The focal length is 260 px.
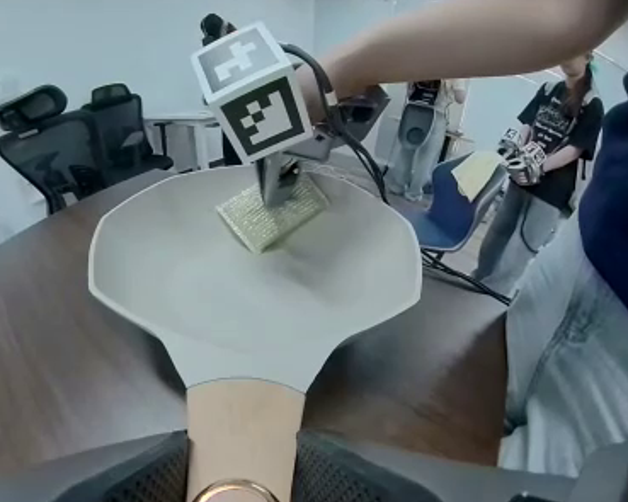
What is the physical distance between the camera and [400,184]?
3101 millimetres

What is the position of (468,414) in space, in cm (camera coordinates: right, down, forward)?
(15.3, 13.8, 20.3)

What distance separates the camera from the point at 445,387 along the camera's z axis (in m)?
0.224

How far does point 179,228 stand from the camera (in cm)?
29.0

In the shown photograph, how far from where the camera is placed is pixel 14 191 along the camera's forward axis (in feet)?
3.645

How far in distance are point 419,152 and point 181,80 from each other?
260.1 cm

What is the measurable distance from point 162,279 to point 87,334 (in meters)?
0.101

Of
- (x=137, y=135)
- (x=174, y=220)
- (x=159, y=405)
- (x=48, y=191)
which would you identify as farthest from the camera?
(x=137, y=135)

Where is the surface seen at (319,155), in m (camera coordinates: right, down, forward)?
(0.007, -0.092, 0.255)

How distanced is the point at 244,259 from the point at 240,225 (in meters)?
0.046

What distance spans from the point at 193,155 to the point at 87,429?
9.731ft

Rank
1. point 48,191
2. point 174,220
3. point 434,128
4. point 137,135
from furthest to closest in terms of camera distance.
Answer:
point 434,128 > point 137,135 > point 48,191 > point 174,220

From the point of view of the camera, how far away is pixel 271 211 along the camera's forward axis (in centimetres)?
33.6

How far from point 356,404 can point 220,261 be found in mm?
224

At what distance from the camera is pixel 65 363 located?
15.3 cm

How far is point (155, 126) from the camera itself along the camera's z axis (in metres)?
2.001

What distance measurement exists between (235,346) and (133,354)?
9.8 cm

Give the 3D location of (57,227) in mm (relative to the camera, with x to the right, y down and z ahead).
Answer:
(-473, -76, 344)

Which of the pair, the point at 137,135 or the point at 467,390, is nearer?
the point at 467,390

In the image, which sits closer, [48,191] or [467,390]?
[467,390]

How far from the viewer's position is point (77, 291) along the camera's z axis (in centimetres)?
22.8

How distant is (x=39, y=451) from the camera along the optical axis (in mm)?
84

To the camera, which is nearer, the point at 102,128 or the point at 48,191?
the point at 48,191
